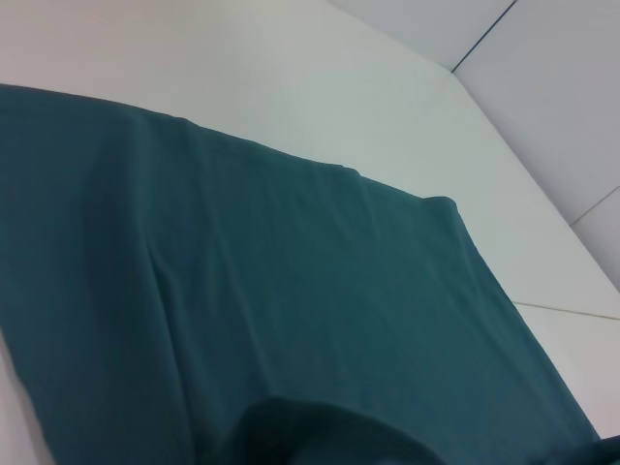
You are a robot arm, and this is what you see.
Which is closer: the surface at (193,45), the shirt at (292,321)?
Should be the shirt at (292,321).

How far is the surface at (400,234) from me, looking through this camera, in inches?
22.0 in.

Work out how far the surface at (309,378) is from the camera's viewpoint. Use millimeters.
The camera is 358 mm from the surface at (309,378).

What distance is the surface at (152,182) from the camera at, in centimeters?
39.1 cm, roughly.

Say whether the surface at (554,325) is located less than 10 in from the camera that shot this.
no

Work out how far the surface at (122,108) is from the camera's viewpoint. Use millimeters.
Approximately 425 mm.

